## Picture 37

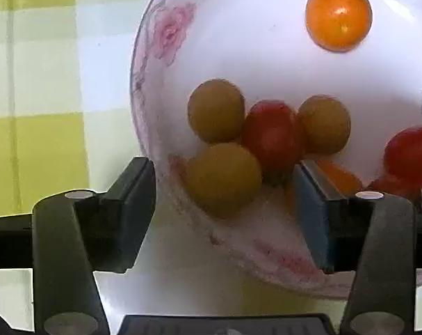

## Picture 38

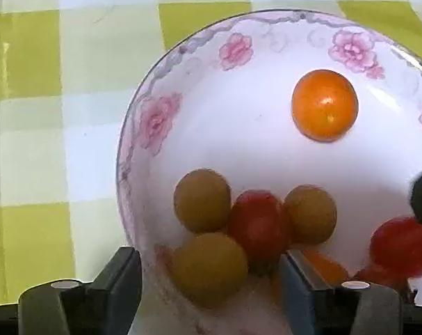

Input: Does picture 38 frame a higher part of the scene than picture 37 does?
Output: Yes.
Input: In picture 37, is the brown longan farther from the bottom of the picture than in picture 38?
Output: Yes.
